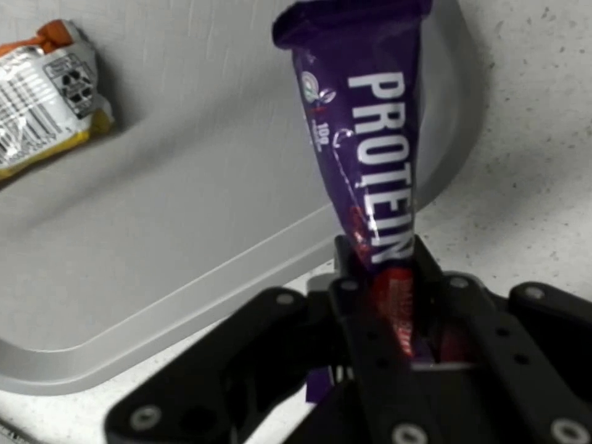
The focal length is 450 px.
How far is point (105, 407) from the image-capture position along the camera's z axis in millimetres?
292

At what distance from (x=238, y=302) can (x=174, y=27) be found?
0.134 metres

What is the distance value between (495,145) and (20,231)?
0.784ft

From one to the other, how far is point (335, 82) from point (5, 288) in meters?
0.215

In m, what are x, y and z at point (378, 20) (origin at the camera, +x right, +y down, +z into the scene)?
(0.022, -0.053, 0.117)

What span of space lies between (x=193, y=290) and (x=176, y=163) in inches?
2.82

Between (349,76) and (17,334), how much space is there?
0.240 metres

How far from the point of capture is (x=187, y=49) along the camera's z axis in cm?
18.8

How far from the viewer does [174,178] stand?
0.216 m

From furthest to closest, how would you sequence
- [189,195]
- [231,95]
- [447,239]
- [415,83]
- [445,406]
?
[447,239]
[189,195]
[231,95]
[415,83]
[445,406]

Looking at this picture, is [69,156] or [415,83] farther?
[69,156]

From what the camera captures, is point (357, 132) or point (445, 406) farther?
point (357, 132)

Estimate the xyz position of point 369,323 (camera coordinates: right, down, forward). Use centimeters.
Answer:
(1.6, 2.3, 10.1)

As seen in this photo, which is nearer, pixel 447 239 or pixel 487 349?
pixel 487 349

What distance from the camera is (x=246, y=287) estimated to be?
0.233 metres

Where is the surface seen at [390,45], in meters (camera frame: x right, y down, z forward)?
(0.025, -0.047, 0.119)

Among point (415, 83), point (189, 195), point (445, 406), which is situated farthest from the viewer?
point (189, 195)

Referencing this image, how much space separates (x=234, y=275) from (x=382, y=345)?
0.504 ft

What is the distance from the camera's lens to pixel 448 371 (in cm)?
9.4

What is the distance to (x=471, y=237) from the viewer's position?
0.810ft

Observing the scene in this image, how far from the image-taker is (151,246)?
23.3cm

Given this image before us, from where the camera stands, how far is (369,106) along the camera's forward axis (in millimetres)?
124

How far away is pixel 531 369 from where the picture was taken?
8.4cm
